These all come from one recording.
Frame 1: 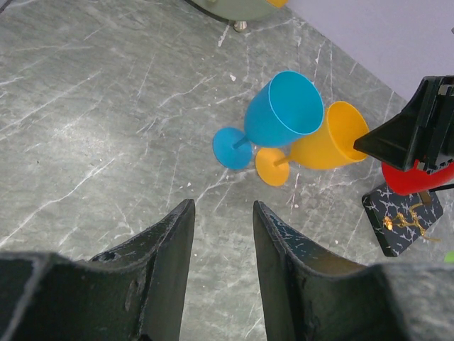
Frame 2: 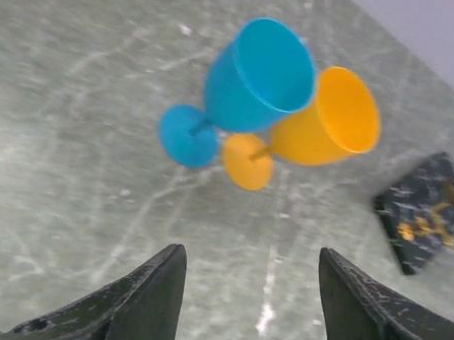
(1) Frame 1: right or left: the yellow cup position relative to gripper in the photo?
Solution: Right.
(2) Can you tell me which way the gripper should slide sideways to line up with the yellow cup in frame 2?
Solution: Right.
